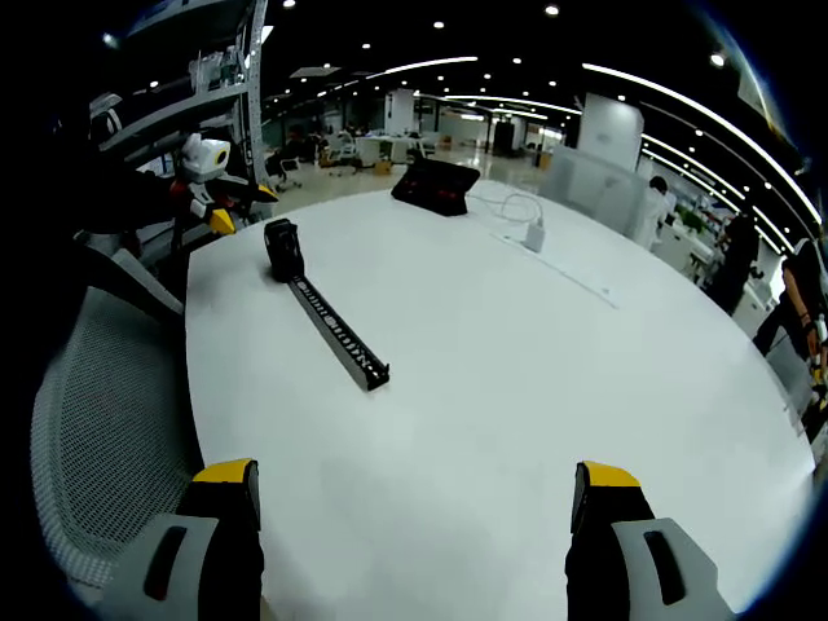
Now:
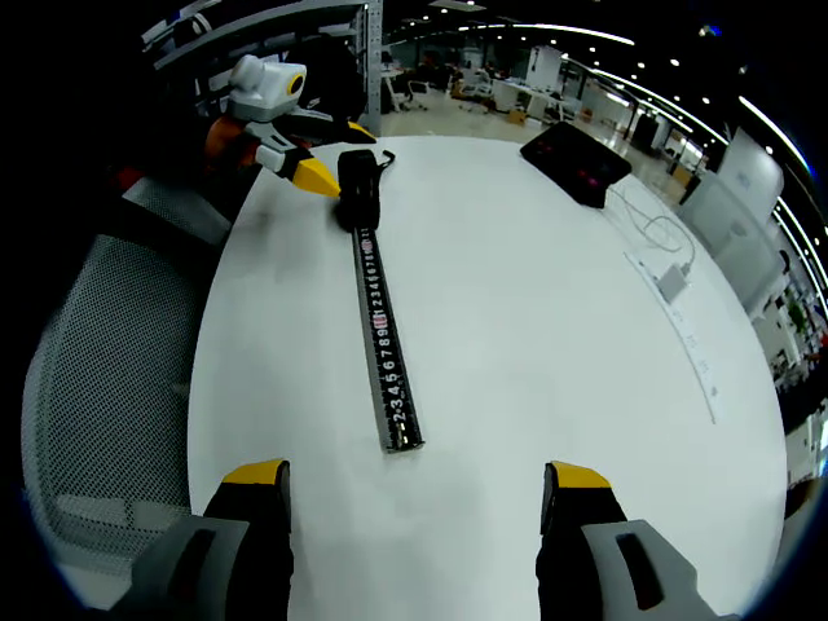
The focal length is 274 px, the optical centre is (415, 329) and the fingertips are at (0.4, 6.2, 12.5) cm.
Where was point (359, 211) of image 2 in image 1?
[287, 268]
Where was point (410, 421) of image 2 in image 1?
[383, 375]
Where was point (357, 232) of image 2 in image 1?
[291, 280]
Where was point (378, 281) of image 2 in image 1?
[319, 301]
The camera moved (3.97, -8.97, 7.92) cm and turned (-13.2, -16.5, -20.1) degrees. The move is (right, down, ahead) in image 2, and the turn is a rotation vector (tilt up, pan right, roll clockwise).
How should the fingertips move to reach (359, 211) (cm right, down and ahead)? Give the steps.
Match in image 1: (287, 268)
Lens distortion: too large to triangulate
Depth by eye ≈ 28.0 cm
Right of the camera ≈ -6.3 cm
Down from the camera ≈ -13.2 cm
From the fingertips = (right, down, depth) - fingertips = (-6.3, -13.2, 28.0) - (0.4, 6.2, 12.5) = (-6.7, -19.4, 15.5) cm
Would closing now pinch that exact spot? no
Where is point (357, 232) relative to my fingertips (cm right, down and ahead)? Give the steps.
Match in image 1: (291, 280)
Lens distortion: too large to triangulate
Depth by eye ≈ 28.5 cm
Right of the camera ≈ -6.4 cm
Down from the camera ≈ -10.8 cm
From the fingertips = (right, down, depth) - fingertips = (-6.4, -10.8, 28.5) - (0.4, 6.2, 12.5) = (-6.8, -17.0, 16.0) cm
Would closing now pinch that exact spot? no
